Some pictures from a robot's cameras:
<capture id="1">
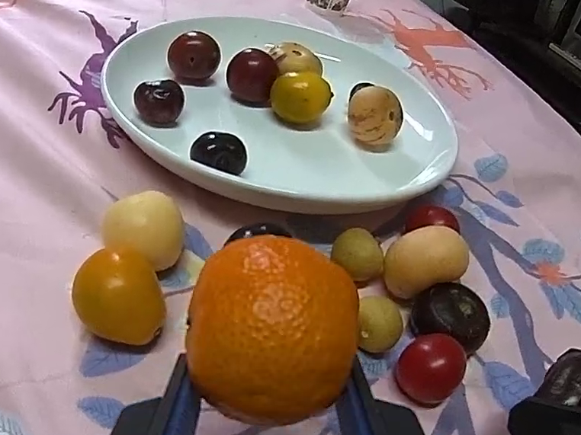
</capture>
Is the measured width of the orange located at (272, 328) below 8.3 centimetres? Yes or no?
Yes
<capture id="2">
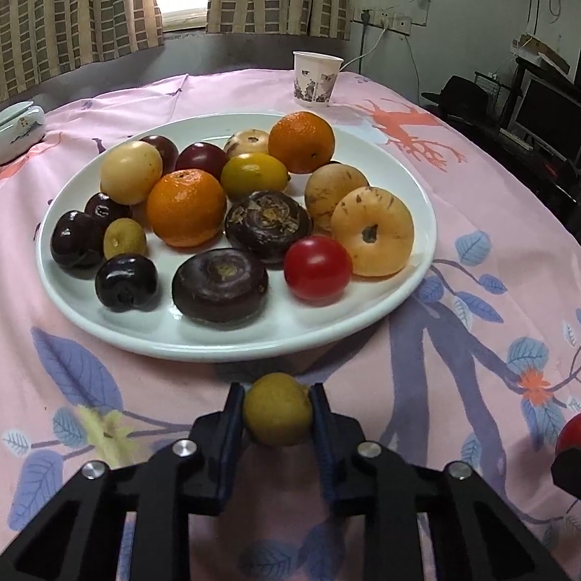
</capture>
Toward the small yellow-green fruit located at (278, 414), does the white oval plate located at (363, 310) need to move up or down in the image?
Down
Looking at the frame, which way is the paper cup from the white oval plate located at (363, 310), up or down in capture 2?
Up
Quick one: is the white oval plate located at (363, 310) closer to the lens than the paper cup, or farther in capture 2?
Closer
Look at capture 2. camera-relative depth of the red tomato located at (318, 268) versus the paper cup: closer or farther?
Closer
